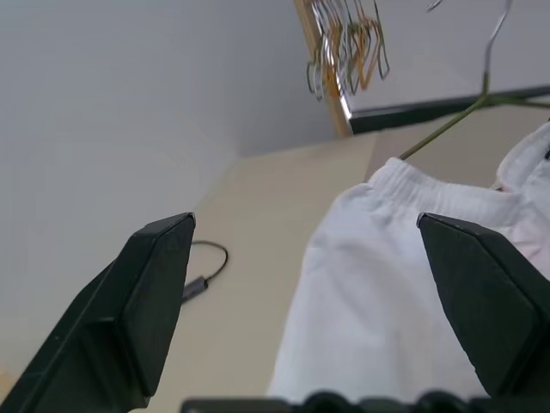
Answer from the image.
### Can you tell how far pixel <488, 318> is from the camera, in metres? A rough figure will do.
The depth is 0.07 metres.

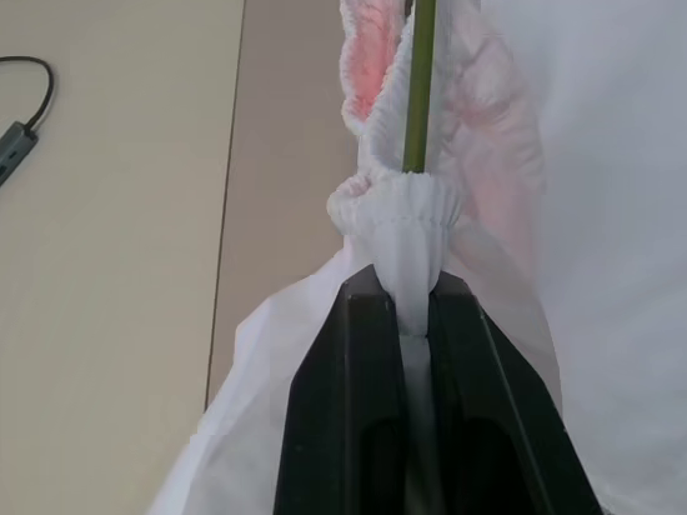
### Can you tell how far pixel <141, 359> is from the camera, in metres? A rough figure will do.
The depth is 0.32 metres.

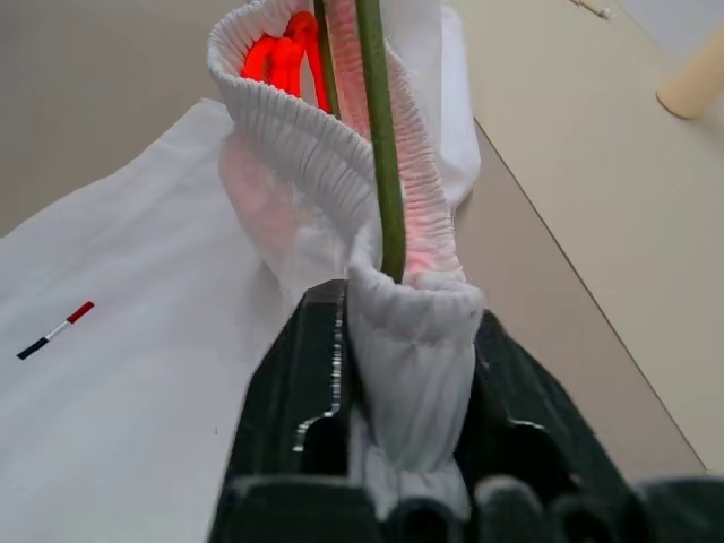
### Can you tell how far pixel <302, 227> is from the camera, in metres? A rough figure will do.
The depth is 0.12 metres.

